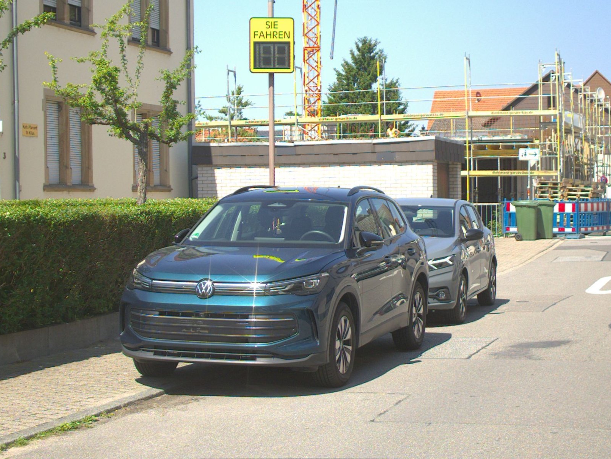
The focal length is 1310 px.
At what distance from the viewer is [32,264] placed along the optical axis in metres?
11.5

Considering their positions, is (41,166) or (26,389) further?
(41,166)

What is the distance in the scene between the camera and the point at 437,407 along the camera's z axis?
32.1 feet

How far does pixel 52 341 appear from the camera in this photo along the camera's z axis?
12.2 m

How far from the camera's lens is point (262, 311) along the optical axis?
10.1 metres

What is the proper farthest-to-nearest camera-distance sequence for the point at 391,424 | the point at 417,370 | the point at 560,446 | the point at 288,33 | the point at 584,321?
the point at 288,33 → the point at 584,321 → the point at 417,370 → the point at 391,424 → the point at 560,446

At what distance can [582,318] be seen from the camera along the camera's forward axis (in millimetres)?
16482

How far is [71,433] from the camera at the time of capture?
8.86 meters

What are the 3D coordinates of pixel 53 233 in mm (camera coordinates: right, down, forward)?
(-2279, 32, 11816)

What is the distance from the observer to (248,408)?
10009mm

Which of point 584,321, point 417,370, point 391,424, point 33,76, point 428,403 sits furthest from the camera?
point 33,76

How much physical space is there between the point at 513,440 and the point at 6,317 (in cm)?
489

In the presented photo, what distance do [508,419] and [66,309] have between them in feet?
16.0

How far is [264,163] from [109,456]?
2419 centimetres

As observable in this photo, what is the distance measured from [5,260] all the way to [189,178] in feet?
72.4

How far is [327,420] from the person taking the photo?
9.38 metres

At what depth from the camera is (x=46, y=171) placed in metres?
26.3

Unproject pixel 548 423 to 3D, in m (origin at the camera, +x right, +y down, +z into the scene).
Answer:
(1.68, 1.33, 9.08)

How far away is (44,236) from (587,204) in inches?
1084

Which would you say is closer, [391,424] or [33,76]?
[391,424]

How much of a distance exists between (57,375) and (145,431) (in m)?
2.44

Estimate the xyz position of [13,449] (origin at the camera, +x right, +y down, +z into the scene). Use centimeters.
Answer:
(-185, 138, 826)

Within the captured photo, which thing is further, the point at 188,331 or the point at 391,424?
the point at 188,331
